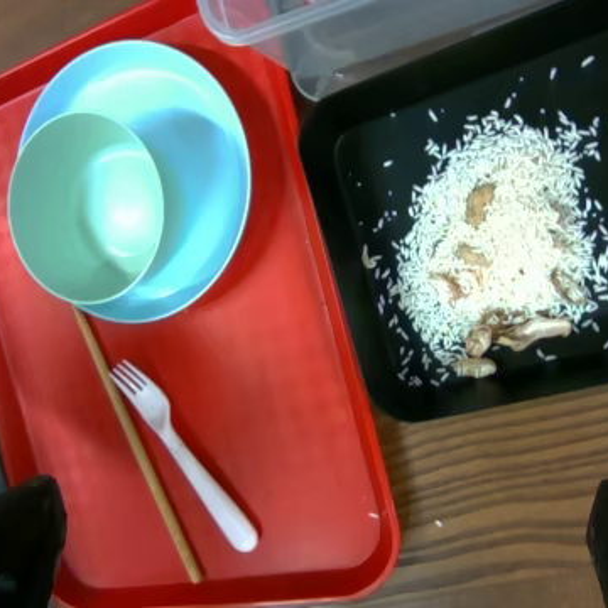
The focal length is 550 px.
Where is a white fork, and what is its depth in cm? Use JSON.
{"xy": [134, 382], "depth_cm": 39.6}
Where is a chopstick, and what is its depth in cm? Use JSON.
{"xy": [81, 318], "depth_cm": 40.4}
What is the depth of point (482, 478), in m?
0.333
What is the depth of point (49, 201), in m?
0.376
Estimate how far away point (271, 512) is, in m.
0.376
